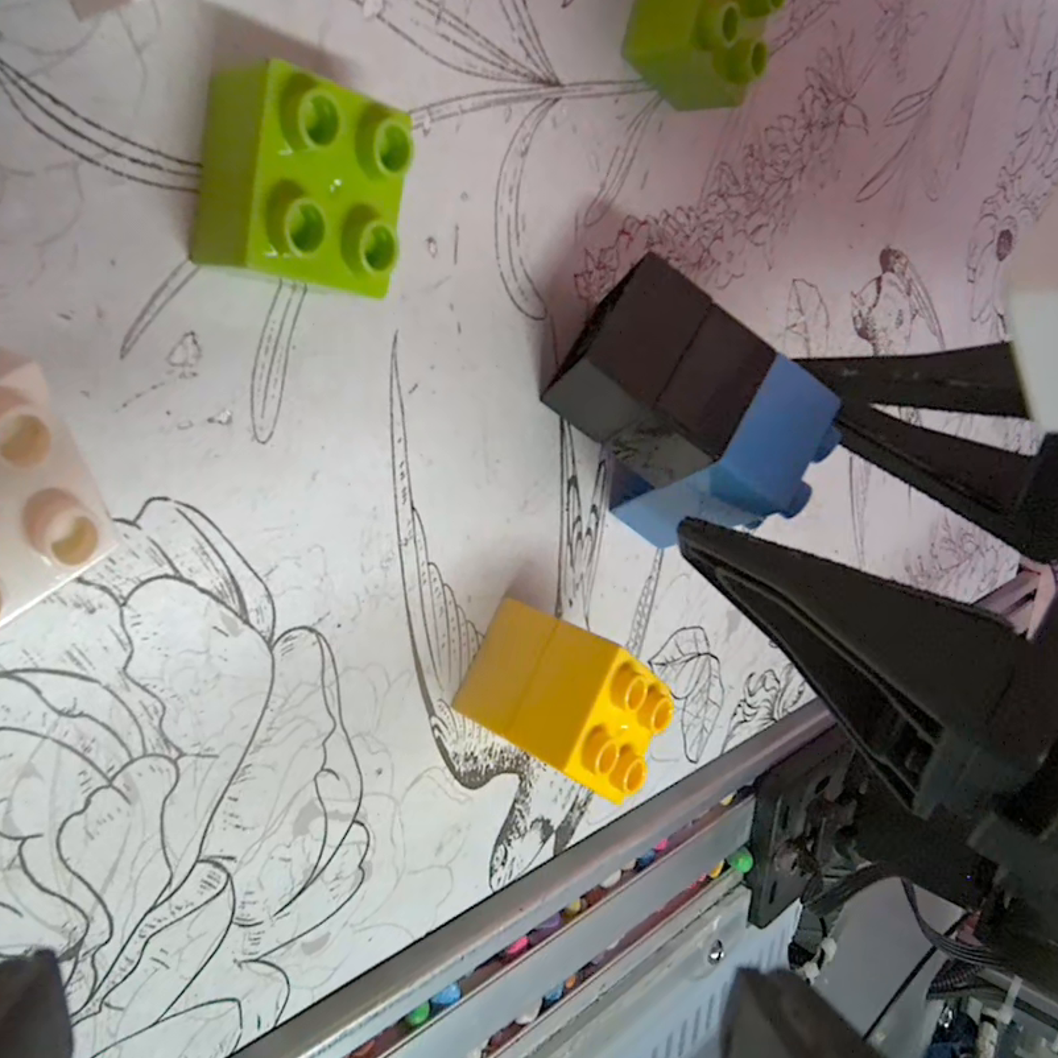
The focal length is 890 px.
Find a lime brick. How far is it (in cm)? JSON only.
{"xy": [308, 151], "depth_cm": 14.8}
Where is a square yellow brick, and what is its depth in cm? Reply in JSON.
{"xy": [563, 695], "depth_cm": 21.8}
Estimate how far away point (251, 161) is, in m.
0.147
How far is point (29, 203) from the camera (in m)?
0.142
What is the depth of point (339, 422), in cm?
19.2
